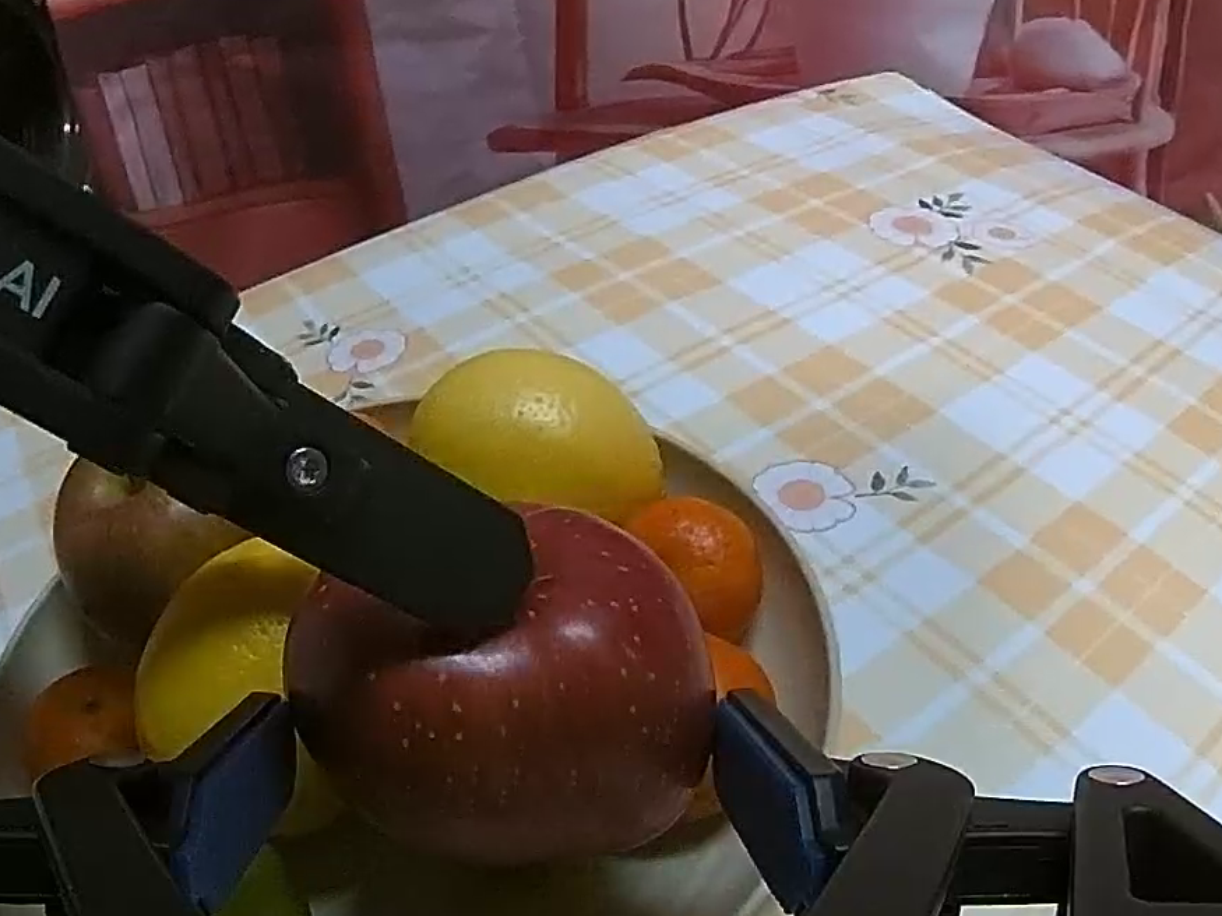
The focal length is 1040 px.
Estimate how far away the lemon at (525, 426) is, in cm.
25.1
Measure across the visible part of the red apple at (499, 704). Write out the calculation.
True size ≈ 5.2 cm
Edge pixels: (324, 768), (700, 632)
Size in pixels = sqrt((700 - 324)^2 + (768 - 632)^2) = 400 px
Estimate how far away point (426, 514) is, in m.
0.120
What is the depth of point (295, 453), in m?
0.110
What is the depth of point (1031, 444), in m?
0.288
